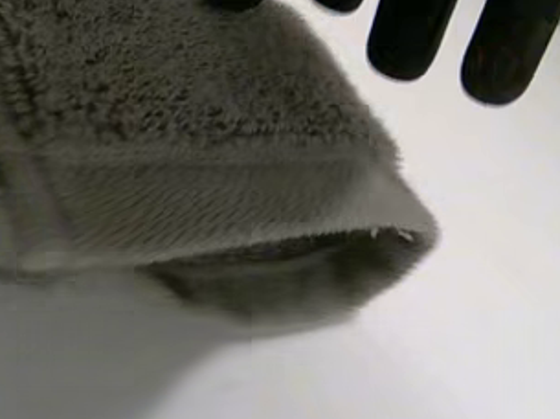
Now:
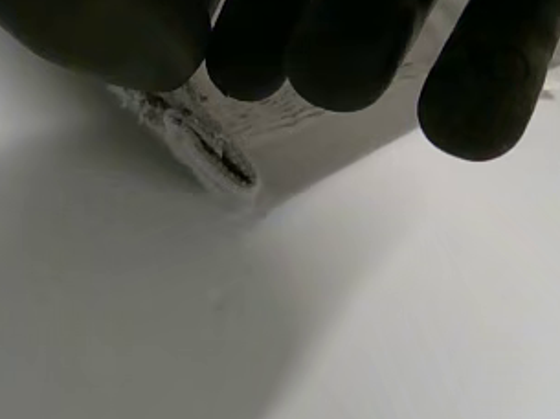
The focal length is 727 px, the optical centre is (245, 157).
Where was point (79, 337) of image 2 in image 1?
[217, 336]
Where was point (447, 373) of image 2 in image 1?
[487, 353]
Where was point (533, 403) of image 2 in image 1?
[551, 375]
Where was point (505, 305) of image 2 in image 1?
[518, 289]
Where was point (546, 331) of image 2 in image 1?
[550, 311]
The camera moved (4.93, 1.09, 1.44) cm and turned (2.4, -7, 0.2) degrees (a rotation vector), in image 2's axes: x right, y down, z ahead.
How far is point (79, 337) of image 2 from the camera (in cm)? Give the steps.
Same point in image 1: (217, 336)
Lens distortion: small
Without the rotation = (217, 336) rotated by (-2.4, 7, -0.2) degrees = (307, 369)
Disparity in x = 307 - 79 = 228 px
Pixels from centre = 307 - 245 = 62 px
Depth = (focal length · move right - pixels from centre · move ahead) / disparity = (727 · 4.93 - 62 · 1.44) / 228 = (3584.11 - 89.28) / 228 = 3494.83 / 228 = 15.3 cm
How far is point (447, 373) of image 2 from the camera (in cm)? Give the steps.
Same point in image 1: (487, 353)
Lens distortion: small
Without the rotation = (487, 353) rotated by (-2.4, 7, -0.2) degrees = (595, 396)
Disparity in x = 595 - 447 = 148 px
Pixels from centre = 595 - 245 = 350 px
Depth = (focal length · move right - pixels from centre · move ahead) / disparity = (727 · 4.93 - 350 · 1.44) / 148 = (3584.11 - 504) / 148 = 3080.11 / 148 = 20.8 cm
